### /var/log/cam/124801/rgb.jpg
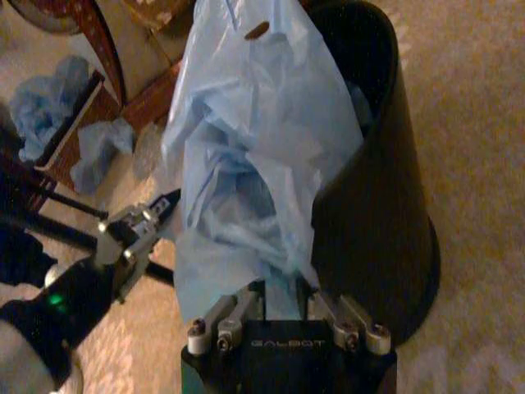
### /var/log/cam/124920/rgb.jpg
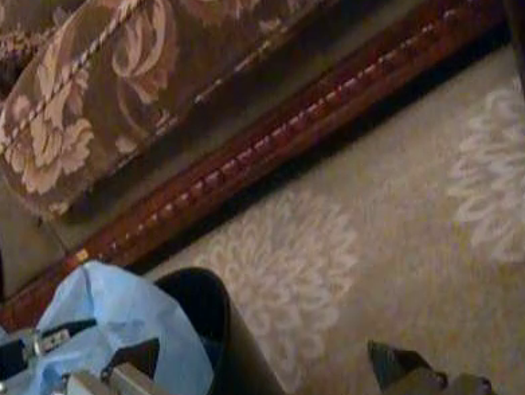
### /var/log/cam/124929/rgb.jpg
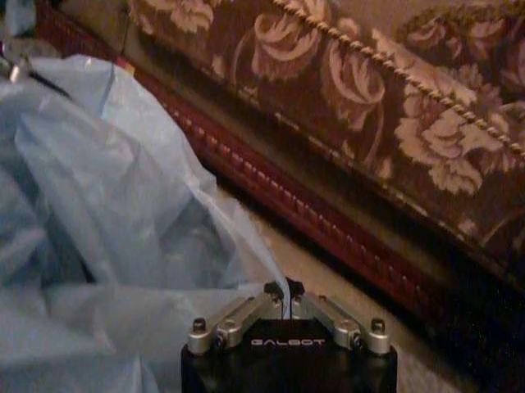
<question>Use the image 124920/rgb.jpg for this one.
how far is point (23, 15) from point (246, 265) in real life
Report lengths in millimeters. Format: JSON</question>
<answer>{"result_mm": 608}</answer>
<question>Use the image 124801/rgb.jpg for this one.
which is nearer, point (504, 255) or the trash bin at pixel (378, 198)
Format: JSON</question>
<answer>{"result": "trash bin at pixel (378, 198)"}</answer>
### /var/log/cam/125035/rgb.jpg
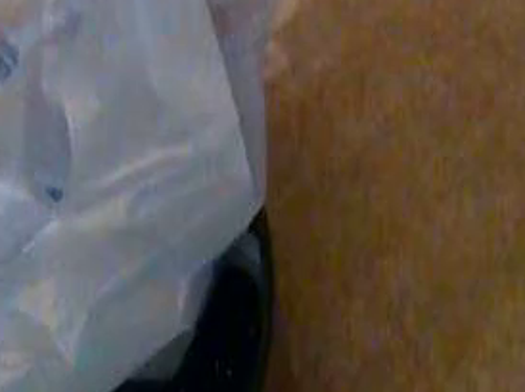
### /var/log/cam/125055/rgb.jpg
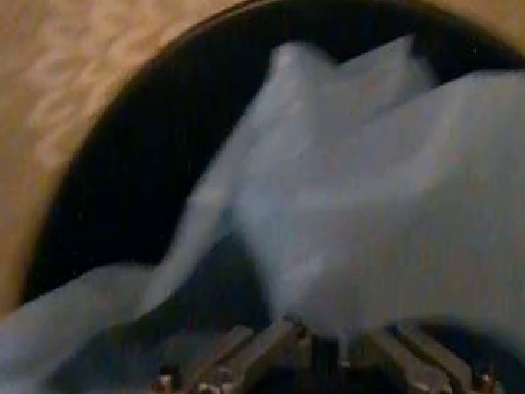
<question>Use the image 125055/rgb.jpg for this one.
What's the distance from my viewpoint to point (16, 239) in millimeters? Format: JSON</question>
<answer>{"result_mm": 483}</answer>
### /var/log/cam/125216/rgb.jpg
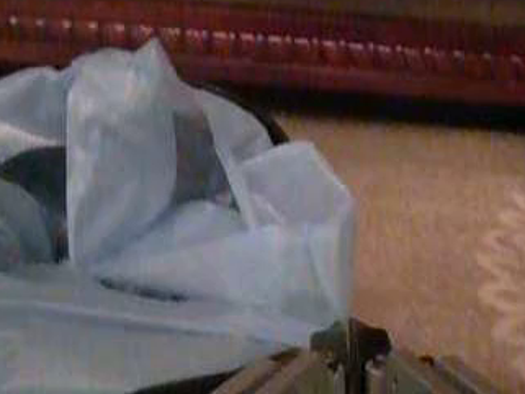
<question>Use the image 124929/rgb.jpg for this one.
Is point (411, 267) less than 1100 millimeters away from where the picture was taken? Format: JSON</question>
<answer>{"result": true}</answer>
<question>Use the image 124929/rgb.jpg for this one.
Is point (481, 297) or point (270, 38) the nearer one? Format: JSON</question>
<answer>{"result": "point (270, 38)"}</answer>
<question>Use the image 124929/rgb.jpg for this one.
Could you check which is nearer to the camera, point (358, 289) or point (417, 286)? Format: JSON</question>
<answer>{"result": "point (417, 286)"}</answer>
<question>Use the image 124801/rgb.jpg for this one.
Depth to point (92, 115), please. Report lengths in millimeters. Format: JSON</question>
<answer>{"result_mm": 1312}</answer>
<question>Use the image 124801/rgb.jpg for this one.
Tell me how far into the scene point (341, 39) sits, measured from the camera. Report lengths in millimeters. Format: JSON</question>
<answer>{"result_mm": 300}</answer>
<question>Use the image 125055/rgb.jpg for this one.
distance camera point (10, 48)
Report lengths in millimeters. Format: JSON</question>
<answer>{"result_mm": 568}</answer>
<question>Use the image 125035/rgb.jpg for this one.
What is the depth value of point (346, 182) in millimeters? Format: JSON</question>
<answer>{"result_mm": 532}</answer>
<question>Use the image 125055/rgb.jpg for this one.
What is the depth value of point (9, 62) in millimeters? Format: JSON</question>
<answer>{"result_mm": 561}</answer>
